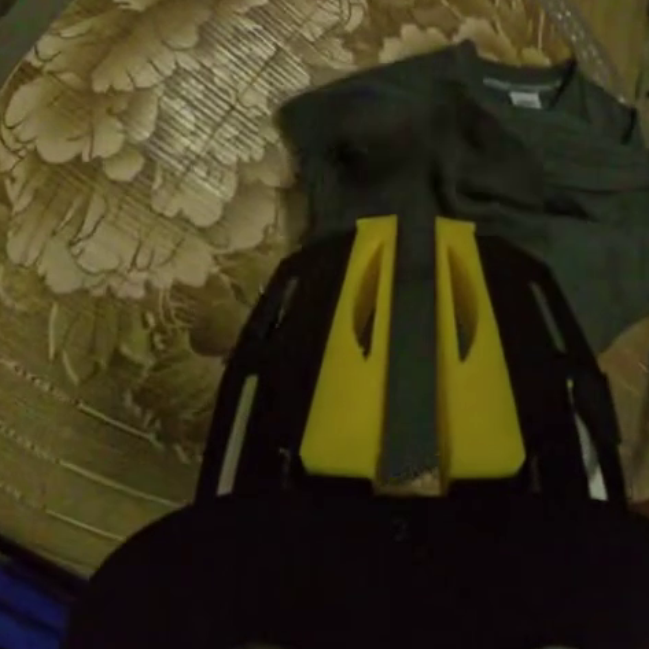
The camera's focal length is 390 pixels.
Q1. Can you see whether pixel (460, 29) or the floral mat at (137, 113) is farther from the camera?
A1. Probably pixel (460, 29).

Q2. What's the distance to pixel (633, 431) from the camera position?
A2. Looks like 0.663m.

Q3. camera to pixel (184, 438) distance pls
A3. About 0.311m.

Q4. Tell me how far into the scene pixel (131, 110) sits, measured from the camera.
A4. Approximately 0.236m.

